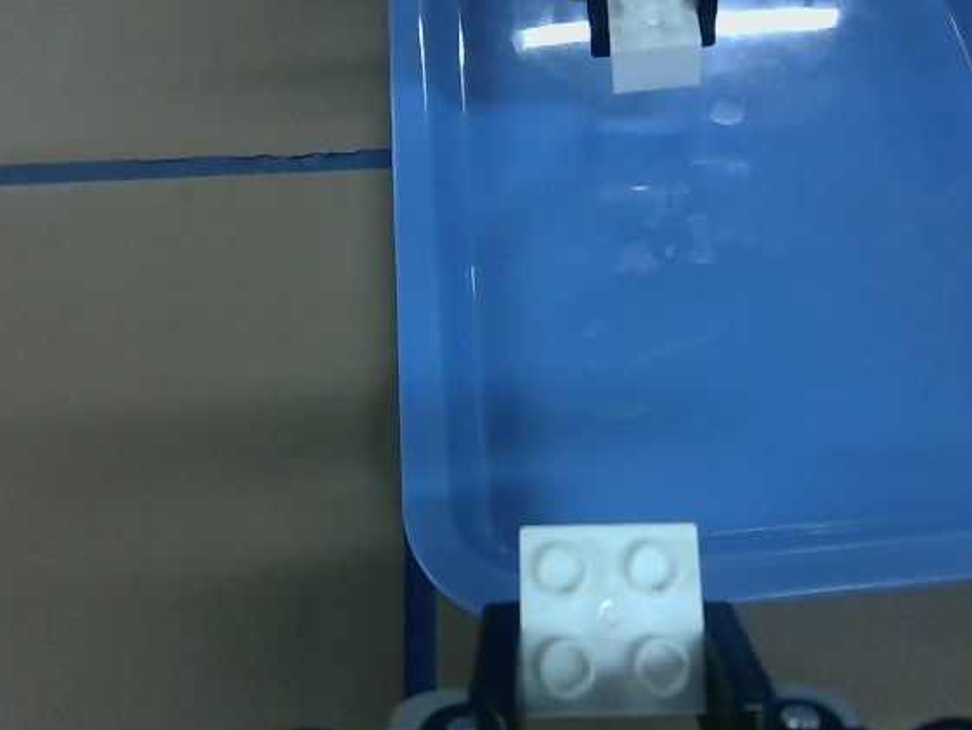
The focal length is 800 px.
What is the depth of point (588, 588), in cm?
13.6
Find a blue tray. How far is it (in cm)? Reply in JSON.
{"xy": [773, 304], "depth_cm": 29.8}
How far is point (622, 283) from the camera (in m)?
0.302
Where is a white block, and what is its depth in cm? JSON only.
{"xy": [612, 593], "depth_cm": 13.5}
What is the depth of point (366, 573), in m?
0.261
